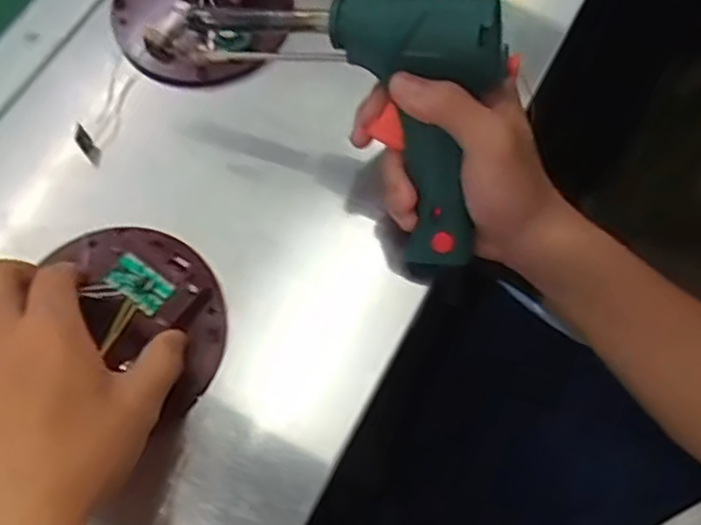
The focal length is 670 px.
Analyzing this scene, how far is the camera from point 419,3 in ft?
1.063

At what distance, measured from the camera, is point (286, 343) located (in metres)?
0.523

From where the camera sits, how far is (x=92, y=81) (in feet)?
1.526

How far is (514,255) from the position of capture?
1.246 ft

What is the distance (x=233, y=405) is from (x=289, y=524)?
0.100 metres

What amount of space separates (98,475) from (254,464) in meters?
0.231

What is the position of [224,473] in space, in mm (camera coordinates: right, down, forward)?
(-95, 159, 503)

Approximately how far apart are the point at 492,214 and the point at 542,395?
195 millimetres

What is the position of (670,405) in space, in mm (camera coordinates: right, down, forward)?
(203, 91, 416)

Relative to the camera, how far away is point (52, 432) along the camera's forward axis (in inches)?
11.24

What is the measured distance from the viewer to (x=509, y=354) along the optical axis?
0.485m

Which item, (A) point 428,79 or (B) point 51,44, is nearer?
(A) point 428,79

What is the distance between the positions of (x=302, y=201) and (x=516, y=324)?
0.185 metres

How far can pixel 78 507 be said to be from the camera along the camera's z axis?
0.284 meters

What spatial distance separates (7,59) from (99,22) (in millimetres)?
66

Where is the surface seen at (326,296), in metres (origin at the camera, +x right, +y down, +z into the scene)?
(-0.018, 0.027, 0.526)

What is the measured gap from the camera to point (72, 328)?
303 mm

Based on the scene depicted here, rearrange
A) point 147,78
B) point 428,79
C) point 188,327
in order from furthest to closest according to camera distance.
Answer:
point 147,78 → point 188,327 → point 428,79

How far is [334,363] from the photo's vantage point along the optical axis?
1.731 ft

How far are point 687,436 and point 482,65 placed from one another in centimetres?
27.9

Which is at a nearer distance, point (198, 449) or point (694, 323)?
point (694, 323)

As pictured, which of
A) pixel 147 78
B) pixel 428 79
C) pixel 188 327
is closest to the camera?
pixel 428 79
